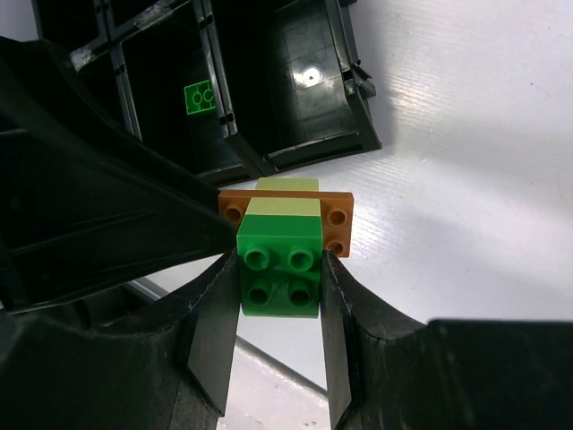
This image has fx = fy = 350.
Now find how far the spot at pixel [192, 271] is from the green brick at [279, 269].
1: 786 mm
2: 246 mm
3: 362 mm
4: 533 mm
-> 3
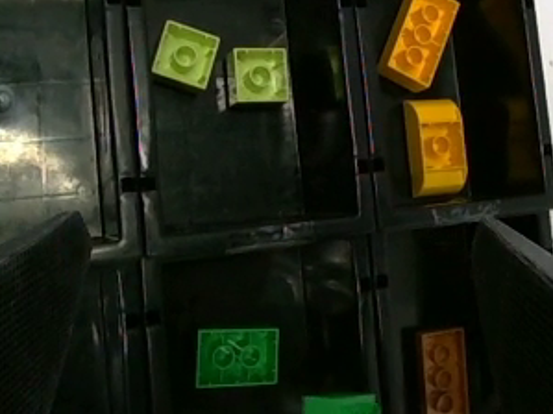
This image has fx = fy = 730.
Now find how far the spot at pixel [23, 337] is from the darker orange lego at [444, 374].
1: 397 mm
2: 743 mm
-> 1
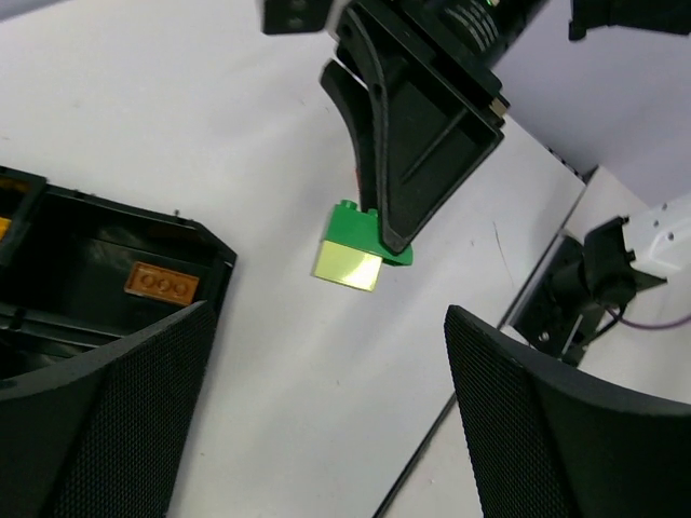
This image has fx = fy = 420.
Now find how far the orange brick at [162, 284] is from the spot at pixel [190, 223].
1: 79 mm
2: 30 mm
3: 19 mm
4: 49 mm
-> 1
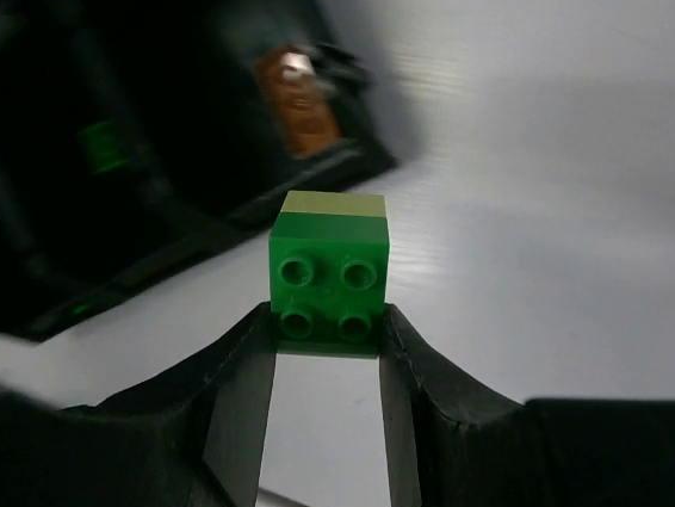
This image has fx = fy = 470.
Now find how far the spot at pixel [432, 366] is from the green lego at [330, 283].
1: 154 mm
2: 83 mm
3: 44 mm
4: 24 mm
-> 3
